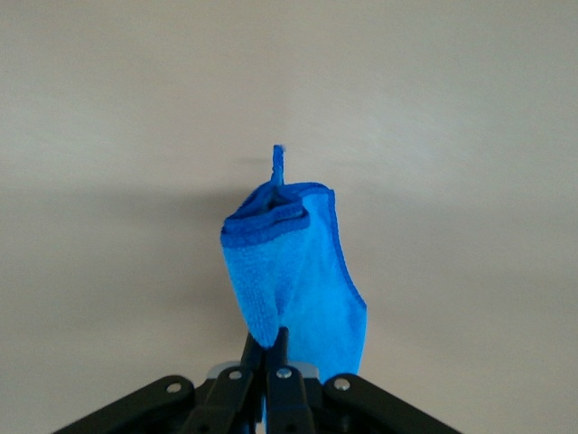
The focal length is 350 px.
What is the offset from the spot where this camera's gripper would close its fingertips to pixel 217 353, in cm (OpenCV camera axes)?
(-6.9, 8.6, 21.2)

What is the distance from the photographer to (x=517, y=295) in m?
0.35

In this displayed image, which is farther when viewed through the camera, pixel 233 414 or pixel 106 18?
pixel 106 18

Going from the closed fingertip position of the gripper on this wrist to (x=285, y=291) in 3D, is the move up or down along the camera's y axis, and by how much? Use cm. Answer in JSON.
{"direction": "up", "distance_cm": 2.8}

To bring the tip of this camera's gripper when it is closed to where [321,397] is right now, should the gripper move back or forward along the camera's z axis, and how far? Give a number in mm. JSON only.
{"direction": "back", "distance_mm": 53}

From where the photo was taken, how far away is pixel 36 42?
0.34 m

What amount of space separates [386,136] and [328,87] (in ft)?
0.24

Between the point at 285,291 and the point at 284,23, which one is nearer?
the point at 285,291

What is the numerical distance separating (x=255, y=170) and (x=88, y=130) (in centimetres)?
17.4

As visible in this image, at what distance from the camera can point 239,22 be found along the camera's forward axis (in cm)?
33.0

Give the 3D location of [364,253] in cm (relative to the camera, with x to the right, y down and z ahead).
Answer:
(7.5, 3.6, 36.0)

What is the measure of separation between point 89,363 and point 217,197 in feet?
0.76

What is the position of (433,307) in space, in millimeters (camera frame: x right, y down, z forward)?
(147, 93, 360)

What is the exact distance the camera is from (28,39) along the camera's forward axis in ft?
1.12

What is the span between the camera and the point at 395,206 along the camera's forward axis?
349mm

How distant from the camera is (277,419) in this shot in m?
0.09

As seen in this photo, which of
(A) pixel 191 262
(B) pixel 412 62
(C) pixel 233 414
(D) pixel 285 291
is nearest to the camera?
(C) pixel 233 414

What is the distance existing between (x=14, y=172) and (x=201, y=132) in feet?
0.66

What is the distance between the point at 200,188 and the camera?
0.35m

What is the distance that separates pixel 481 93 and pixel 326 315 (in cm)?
27.9

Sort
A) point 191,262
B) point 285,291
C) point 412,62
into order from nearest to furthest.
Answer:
point 285,291
point 412,62
point 191,262

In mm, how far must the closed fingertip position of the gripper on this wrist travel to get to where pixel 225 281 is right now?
212

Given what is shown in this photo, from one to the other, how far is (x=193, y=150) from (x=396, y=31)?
225mm

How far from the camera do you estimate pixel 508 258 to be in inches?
13.80

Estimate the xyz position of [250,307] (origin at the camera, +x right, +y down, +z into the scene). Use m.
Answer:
(-0.016, 0.035, 0.137)

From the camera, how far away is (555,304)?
35.3cm
